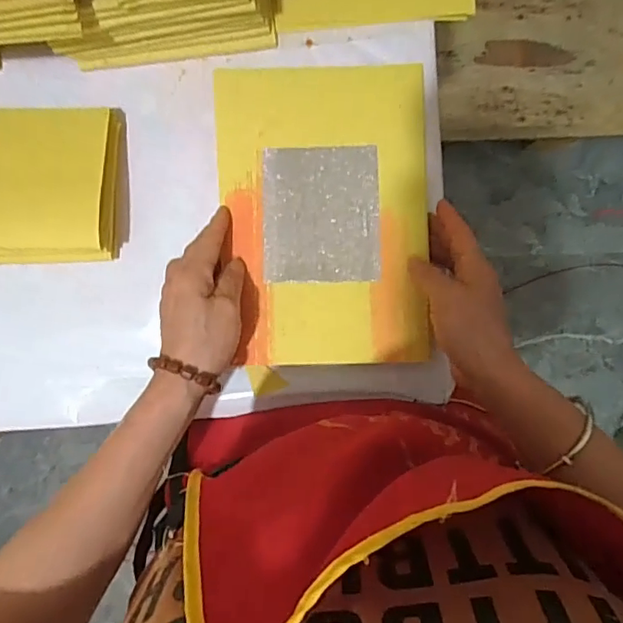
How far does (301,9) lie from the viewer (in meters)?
0.43

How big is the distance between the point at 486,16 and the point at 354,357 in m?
1.15

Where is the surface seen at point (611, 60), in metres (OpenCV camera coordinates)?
(0.696, -0.584, 1.219)

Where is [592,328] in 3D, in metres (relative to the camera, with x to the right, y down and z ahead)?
(0.717, 0.044, 1.338)

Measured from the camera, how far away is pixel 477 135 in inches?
49.23

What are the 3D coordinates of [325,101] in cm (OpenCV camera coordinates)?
(1.1, -16.3, 40.9)

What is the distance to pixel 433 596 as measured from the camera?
18.7 centimetres

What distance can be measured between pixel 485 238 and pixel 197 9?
1.07m

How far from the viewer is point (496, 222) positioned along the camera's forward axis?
4.302 feet

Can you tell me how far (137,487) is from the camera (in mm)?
322

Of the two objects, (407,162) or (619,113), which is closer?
(407,162)

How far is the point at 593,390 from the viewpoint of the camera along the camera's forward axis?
1.35 meters

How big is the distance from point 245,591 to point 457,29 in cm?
131.2

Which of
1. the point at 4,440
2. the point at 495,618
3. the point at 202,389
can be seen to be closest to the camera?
the point at 495,618

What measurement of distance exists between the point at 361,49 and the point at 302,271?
0.19 metres

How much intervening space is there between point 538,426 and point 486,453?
4.0cm

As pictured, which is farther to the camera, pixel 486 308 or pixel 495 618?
pixel 486 308

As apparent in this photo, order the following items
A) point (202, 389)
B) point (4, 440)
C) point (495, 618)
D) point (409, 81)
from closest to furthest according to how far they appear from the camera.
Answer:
point (495, 618) < point (202, 389) < point (409, 81) < point (4, 440)

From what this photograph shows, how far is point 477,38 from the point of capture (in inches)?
48.15

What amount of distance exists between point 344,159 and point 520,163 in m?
1.03

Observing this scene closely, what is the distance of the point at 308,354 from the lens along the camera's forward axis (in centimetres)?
41.0

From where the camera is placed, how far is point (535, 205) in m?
1.32
